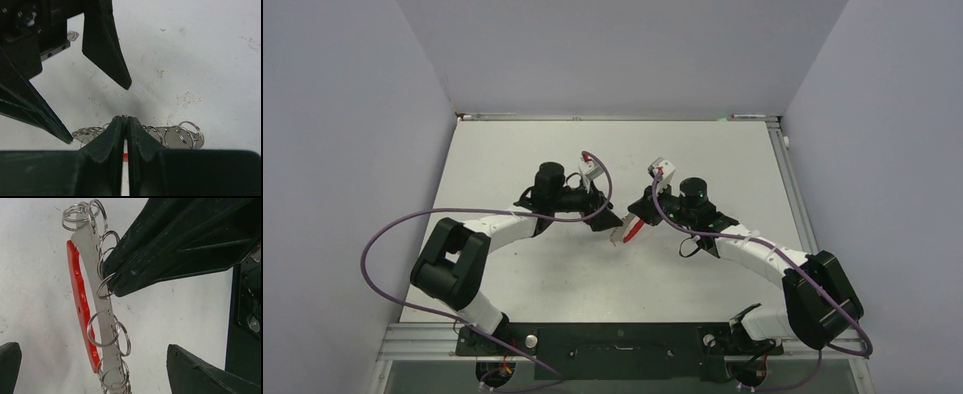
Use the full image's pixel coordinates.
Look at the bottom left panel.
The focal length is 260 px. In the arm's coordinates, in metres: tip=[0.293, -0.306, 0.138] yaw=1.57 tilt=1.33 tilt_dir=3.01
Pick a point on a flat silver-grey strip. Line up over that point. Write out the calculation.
Flat silver-grey strip: at (105, 312)
Spot straight below the gripper: (35, 382)
Error right in the picture ≈ 0.005 m
Error up in the picture ≈ 0.021 m
Picture right, in the arm's axes = (cos(yaw), sin(yaw)) = (cos(1.57), sin(1.57)) = (0.001, 1.000)
Picture up, in the arm's axes = (-sin(yaw), cos(yaw)) = (-1.000, 0.001)
Move = error right * picture right + error up * picture up = 0.005 * (0.001, 1.000) + 0.021 * (-1.000, 0.001) = (-0.021, 0.005) m
Goal = tip + move = (0.293, -0.306) + (-0.021, 0.005) = (0.272, -0.301) m
Distance to move = sqrt((-0.021)^2 + 0.005^2) = 0.022 m
Lined up to begin with (within 0.02 m)? 0.022 >= 0.02, so no
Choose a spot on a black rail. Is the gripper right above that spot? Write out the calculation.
Black rail: at (246, 310)
Spot straight below the gripper: (35, 382)
Error right in the picture ≈ 0.343 m
Error up in the picture ≈ 0.151 m
Picture right, in the arm's axes = (cos(yaw), sin(yaw)) = (cos(1.57), sin(1.57)) = (0.001, 1.000)
Picture up, in the arm's axes = (-sin(yaw), cos(yaw)) = (-1.000, 0.001)
Move = error right * picture right + error up * picture up = 0.343 * (0.001, 1.000) + 0.151 * (-1.000, 0.001) = (-0.151, 0.343) m
Goal = tip + move = (0.293, -0.306) + (-0.151, 0.343) = (0.142, 0.037) m
Distance to move = sqrt((-0.151)^2 + 0.343^2) = 0.375 m
Lined up (within 0.02 m)? 0.375 >= 0.02, so no
